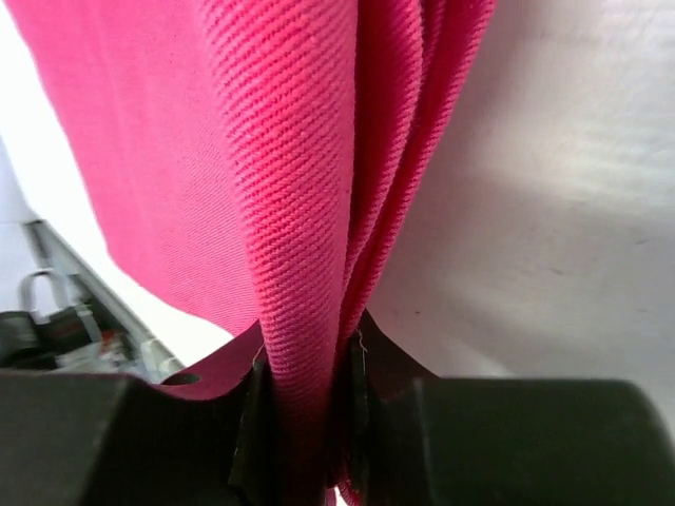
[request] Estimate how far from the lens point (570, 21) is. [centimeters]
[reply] 9.1 cm
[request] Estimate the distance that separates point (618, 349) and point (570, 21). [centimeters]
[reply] 8.3 cm
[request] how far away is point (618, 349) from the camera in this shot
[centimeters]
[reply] 10.9 cm
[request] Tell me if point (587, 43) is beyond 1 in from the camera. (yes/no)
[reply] yes
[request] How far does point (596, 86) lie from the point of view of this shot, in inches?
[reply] 3.6 in
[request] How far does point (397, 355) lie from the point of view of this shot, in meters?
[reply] 0.091 m
